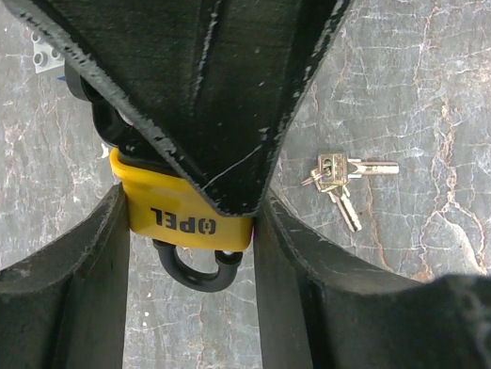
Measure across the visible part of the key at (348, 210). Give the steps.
Real size ≈ 2.6 cm
Edge pixels: (335, 188), (359, 229)
Size in the image = sqrt((359 - 335)^2 + (229 - 188)^2) = 48 px
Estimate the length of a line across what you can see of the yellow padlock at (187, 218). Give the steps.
Real size ≈ 4.4 cm
Edge pixels: (124, 190), (247, 245)
Size in the image = sqrt((247 - 124)^2 + (245 - 190)^2) = 135 px
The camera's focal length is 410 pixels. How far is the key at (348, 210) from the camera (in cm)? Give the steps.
Depth = focal length * real size / size in the image = 410 * 2.6 / 48 = 22.2 cm
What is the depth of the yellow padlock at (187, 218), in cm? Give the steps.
Depth = focal length * real size / size in the image = 410 * 4.4 / 135 = 13.4 cm
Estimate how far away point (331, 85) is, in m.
0.229
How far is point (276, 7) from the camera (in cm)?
7.7
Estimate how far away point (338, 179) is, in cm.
22.2
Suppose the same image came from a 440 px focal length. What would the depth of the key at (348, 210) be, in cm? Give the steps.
Depth = focal length * real size / size in the image = 440 * 2.6 / 48 = 23.8 cm
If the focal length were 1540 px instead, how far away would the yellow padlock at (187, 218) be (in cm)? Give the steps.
Depth = focal length * real size / size in the image = 1540 * 4.4 / 135 = 50.2 cm
